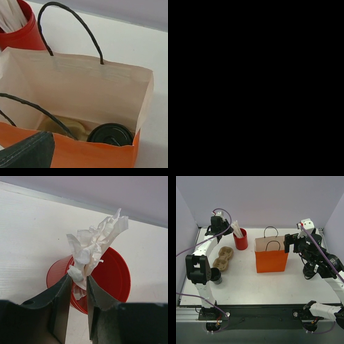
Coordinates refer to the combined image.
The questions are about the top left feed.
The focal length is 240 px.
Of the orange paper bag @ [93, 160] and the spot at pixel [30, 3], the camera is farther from the spot at pixel [30, 3].
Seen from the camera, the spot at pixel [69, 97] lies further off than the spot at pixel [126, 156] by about 157 millimetres.
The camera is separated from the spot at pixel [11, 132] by 312 millimetres.
